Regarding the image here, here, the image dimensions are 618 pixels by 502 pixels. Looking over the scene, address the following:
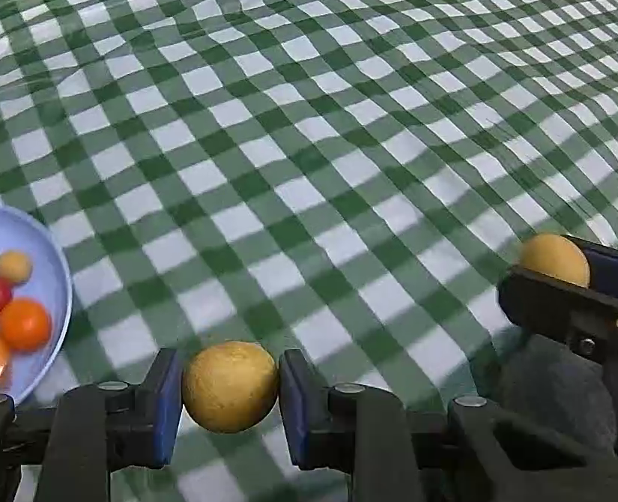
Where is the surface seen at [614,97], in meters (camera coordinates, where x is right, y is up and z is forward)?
(0.386, 0.182, 0.601)

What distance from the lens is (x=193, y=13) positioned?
58.4cm

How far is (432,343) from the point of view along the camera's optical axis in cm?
38.3

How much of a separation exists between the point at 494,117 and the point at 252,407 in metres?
0.489

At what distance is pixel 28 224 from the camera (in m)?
0.373

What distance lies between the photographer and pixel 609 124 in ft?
1.846

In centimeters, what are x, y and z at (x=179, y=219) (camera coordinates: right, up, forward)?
(-10.0, 2.4, 42.3)

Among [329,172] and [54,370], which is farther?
[329,172]

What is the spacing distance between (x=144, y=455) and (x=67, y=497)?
34 millimetres

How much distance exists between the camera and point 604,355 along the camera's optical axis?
7.24 inches

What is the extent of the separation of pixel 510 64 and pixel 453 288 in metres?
0.339

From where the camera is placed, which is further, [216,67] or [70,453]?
[216,67]

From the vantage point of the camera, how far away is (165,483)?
30.3 cm

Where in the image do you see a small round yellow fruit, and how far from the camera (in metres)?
(231, 387), 0.134 metres

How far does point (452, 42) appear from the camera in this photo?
2.023 feet

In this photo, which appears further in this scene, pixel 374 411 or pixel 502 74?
pixel 502 74

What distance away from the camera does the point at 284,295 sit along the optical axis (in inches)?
15.47

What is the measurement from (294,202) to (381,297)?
0.352 feet
